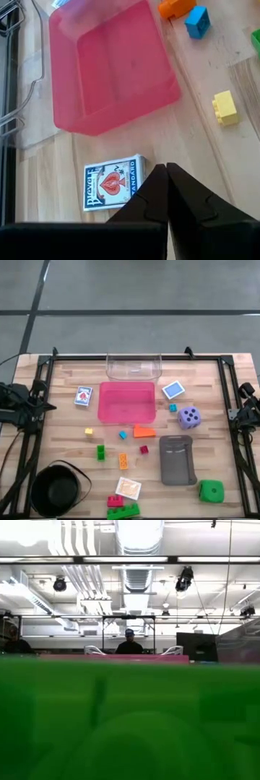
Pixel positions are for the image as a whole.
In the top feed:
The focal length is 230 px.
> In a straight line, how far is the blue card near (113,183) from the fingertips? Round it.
roughly 0.22 m
